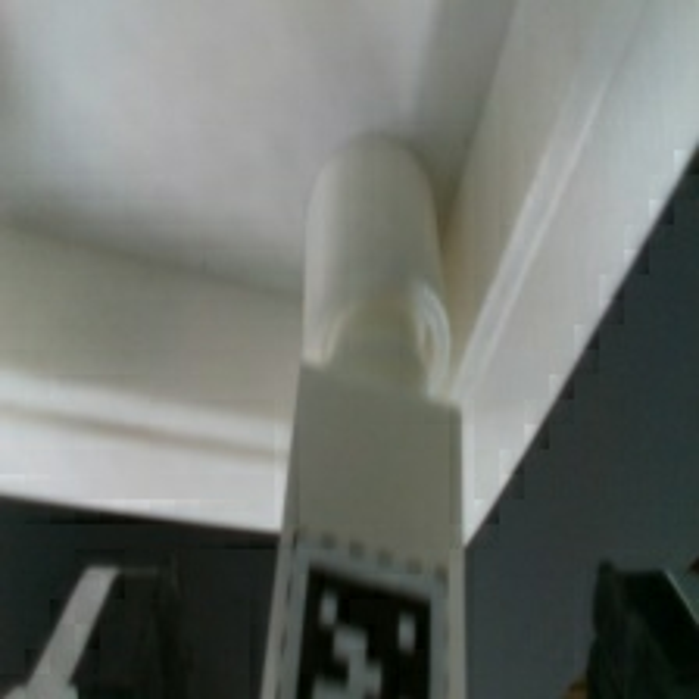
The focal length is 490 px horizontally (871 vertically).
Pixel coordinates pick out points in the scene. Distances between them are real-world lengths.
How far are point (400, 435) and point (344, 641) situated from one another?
0.023 metres

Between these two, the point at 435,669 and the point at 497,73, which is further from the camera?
the point at 497,73

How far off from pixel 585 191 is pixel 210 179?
85 mm

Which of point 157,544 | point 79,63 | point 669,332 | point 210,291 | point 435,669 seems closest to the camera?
point 435,669

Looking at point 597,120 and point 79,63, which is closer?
point 597,120

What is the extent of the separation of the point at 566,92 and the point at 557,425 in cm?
11.0

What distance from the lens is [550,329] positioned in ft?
0.368

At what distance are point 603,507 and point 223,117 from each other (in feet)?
0.581

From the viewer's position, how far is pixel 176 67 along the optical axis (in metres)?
0.109

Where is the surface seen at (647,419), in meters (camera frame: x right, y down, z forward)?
(0.106, 0.015, 0.180)

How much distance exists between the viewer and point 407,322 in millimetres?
105

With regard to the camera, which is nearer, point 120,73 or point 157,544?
point 120,73

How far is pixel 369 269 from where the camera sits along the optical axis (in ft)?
0.341

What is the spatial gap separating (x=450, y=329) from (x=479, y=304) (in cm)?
1.4

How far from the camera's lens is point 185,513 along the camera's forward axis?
0.463 feet

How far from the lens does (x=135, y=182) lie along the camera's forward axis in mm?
122

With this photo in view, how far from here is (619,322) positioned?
15.5 cm

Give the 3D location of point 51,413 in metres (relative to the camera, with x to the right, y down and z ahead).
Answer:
(-0.073, 0.009, 0.119)

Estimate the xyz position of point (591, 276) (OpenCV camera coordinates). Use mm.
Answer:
(50, -8, 104)

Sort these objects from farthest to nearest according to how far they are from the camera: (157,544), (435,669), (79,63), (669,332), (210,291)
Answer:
(157,544), (669,332), (210,291), (79,63), (435,669)

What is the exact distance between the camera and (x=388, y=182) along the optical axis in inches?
4.46

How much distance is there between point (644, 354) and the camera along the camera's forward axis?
163 mm

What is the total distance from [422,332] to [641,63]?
0.158 ft
